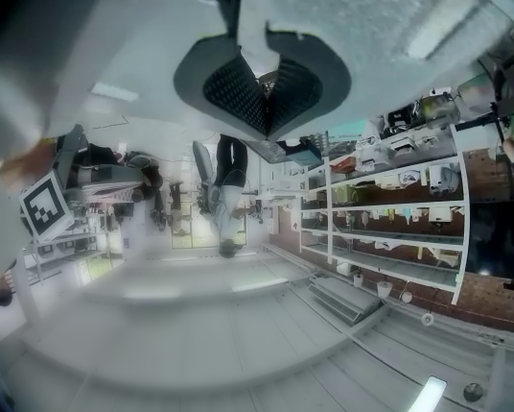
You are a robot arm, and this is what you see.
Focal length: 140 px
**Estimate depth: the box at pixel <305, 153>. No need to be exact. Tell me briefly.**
The box at pixel <305, 153> sits about 0.8 m away.

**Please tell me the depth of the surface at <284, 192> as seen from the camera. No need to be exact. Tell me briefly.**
That's 2.0 m.

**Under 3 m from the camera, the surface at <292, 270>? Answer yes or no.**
No.

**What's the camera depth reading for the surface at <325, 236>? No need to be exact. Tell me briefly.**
Looks like 3.2 m.

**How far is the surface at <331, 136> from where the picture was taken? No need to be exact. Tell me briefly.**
0.6 m or so.

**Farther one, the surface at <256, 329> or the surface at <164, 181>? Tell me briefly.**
The surface at <164, 181>.

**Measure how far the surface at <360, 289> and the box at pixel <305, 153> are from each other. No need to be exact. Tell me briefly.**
Looks like 2.9 m.

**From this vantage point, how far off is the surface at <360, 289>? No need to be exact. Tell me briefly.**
It's 2.1 m away.

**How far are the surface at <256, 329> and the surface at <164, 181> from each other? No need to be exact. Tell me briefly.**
It comes to 4.4 m.

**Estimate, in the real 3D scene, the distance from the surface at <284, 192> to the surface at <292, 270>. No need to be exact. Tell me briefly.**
I'd say 3.3 m.

